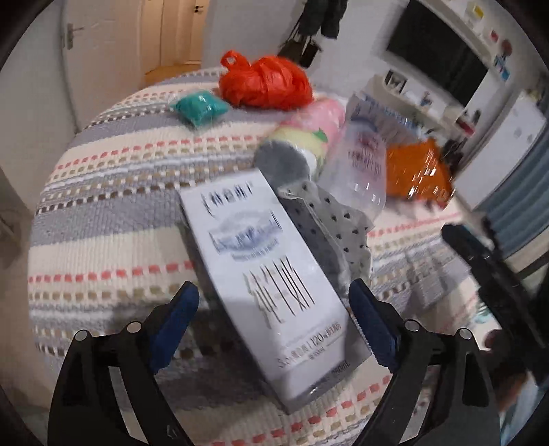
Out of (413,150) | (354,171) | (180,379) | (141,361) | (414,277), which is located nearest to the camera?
(141,361)

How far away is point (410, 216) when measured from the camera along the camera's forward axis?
206mm

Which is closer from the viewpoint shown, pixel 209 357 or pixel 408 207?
pixel 209 357

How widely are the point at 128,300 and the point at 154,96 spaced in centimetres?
25.6

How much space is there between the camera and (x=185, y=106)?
0.585ft

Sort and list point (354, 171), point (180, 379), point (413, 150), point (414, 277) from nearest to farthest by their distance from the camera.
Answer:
point (180, 379) → point (354, 171) → point (414, 277) → point (413, 150)

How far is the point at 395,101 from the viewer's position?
1.37 metres

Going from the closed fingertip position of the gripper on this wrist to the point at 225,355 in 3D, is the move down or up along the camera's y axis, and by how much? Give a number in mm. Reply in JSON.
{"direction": "down", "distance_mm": 42}

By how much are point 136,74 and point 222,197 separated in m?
2.28

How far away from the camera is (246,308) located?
93mm

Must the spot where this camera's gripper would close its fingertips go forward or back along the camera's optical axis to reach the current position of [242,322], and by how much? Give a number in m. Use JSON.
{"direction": "back", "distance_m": 0.041}

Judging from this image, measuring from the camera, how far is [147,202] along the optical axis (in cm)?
14.0

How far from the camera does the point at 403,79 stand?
1.17 meters

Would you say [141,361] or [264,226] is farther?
[264,226]

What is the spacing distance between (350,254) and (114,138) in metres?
0.25

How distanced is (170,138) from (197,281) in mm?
143

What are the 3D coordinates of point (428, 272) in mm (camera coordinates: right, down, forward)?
(160, 47, 173)

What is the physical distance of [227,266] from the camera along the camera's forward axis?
9.9cm

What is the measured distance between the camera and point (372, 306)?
0.08 metres

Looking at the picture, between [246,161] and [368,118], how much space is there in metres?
0.18

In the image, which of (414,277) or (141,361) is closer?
(141,361)

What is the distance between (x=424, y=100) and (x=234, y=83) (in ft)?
6.61

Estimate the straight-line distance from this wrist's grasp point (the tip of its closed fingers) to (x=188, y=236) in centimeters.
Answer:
6.6

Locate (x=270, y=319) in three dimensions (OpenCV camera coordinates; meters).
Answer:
(-0.001, 0.044, 0.093)

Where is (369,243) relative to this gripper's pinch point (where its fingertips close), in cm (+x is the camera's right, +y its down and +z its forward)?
(8.2, -2.1, 3.9)

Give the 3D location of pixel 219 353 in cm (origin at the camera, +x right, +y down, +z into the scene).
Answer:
(-3.2, 7.5, 10.6)

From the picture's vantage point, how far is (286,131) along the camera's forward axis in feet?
0.47
